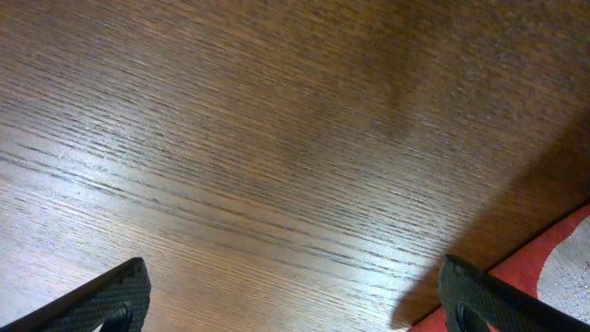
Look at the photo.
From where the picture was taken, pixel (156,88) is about 4.5 inches away.
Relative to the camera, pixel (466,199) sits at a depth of 4.9 inches.
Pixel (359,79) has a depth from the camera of 4.2 inches.
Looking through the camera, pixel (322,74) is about 4.2 inches away.
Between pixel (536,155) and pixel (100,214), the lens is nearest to pixel (536,155).
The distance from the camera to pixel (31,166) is 5.3 inches.
